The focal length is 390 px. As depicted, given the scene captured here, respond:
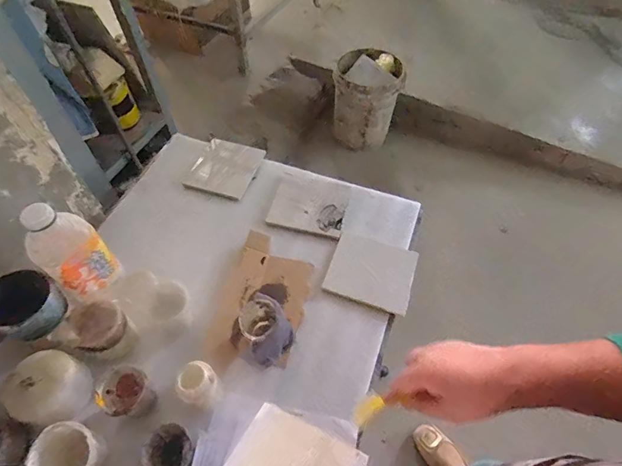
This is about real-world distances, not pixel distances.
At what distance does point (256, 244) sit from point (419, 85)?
5.873 ft

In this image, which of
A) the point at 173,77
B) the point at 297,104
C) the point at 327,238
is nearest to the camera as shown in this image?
the point at 327,238

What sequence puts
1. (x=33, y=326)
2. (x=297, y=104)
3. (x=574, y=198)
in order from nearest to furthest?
1. (x=33, y=326)
2. (x=297, y=104)
3. (x=574, y=198)

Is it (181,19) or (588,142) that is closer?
(181,19)

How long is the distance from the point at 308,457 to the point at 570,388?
0.295 m

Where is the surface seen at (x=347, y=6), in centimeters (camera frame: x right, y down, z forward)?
(19.2, -119.0, 204.2)

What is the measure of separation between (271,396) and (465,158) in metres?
1.654

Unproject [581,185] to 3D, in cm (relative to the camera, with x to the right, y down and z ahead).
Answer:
(129.5, -22.9, 189.7)

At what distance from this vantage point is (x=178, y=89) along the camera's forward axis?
1.585 metres

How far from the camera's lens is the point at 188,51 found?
172.7cm

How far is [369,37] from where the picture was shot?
2139 millimetres

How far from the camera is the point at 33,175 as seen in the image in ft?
2.090

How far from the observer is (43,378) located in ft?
1.715

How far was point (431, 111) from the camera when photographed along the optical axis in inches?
71.09

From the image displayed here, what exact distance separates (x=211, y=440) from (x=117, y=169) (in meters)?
0.963

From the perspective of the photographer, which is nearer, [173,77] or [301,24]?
[173,77]

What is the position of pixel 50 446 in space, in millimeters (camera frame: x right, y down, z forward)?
(-338, 278, 492)

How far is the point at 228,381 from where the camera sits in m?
0.602

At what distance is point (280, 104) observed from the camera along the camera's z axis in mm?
1709

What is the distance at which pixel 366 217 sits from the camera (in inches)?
30.34

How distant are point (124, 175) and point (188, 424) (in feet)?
3.060

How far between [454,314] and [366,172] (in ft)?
2.482

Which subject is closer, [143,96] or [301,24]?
[143,96]
